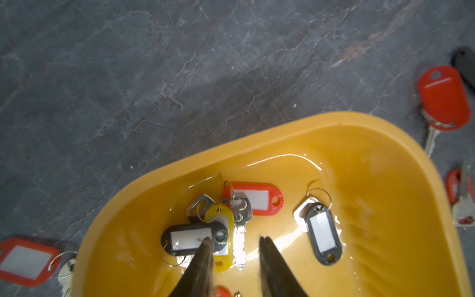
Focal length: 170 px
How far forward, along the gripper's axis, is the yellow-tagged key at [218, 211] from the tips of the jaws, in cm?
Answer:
2.7 cm ahead.
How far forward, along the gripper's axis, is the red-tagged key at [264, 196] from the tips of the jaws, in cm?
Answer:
3.7 cm ahead.
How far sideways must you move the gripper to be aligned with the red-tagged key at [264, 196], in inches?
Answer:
0.9 in to the right, more or less.
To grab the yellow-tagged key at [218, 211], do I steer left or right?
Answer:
The answer is left.
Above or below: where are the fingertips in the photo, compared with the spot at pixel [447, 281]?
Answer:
In the photo, the fingertips are above the spot at pixel [447, 281].
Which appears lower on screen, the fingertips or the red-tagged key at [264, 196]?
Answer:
The fingertips are lower in the photo.
